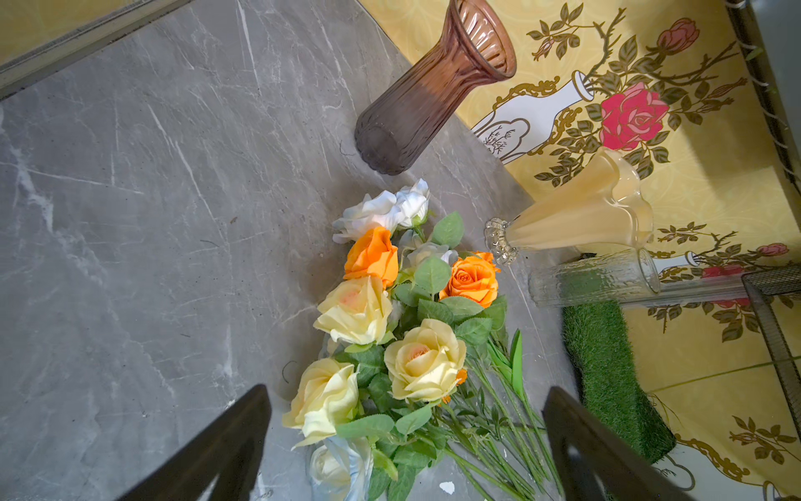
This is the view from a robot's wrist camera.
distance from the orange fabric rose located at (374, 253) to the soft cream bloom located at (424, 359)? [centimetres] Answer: 11.3
